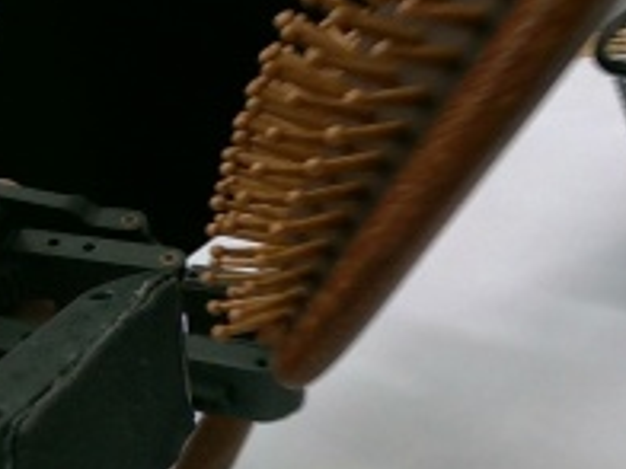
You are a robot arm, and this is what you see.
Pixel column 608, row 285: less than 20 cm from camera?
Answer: no
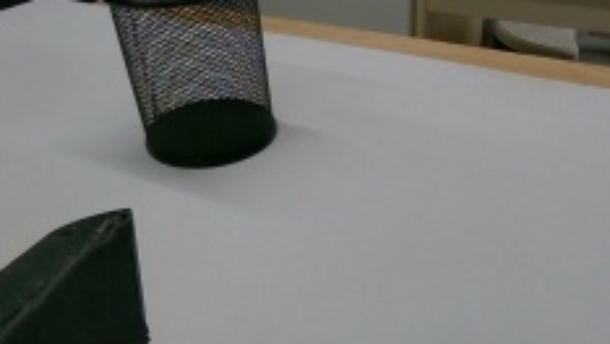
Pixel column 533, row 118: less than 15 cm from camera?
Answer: no
